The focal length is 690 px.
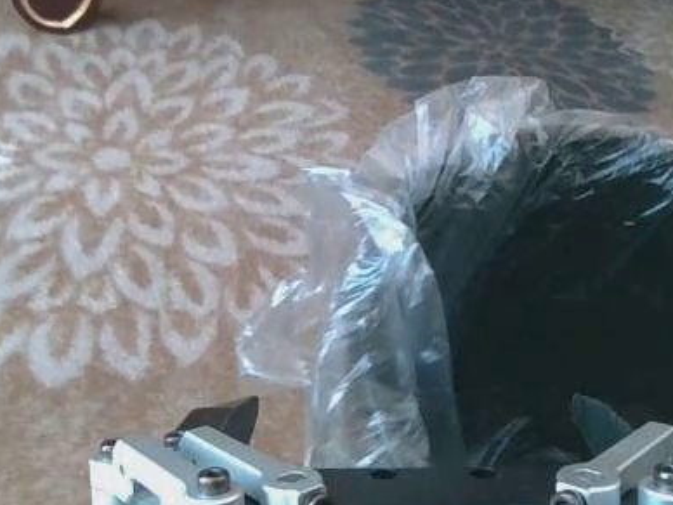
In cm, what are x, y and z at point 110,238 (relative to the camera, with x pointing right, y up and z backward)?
(-17.4, 1.1, -54.2)

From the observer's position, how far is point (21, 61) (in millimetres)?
673

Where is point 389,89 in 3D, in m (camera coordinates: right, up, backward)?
(0.057, 0.173, -0.727)

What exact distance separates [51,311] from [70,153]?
0.167 m

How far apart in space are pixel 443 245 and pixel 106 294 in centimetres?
32.0

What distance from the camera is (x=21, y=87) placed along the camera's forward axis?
0.647 metres

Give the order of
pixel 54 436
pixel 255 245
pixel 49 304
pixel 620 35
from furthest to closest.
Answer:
pixel 620 35, pixel 255 245, pixel 49 304, pixel 54 436

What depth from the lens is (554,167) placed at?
279 millimetres

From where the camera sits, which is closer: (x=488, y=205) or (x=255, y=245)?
(x=488, y=205)

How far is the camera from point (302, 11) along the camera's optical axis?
808mm

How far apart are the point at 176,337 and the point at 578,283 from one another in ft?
0.963

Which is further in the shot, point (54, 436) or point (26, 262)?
point (26, 262)

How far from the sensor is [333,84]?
71.7cm

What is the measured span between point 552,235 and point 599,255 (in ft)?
0.081

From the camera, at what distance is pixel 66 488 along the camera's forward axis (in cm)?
41.1

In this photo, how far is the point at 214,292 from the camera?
520 mm

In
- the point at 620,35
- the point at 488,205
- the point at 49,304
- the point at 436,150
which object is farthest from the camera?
the point at 620,35

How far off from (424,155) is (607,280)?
0.388ft

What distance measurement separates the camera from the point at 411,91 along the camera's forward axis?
73.2 cm

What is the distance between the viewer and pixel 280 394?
18.69 inches

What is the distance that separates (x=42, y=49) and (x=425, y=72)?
39.4 centimetres

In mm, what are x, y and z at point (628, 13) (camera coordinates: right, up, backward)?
(408, 335, -927)

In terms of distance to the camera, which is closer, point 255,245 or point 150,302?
point 150,302
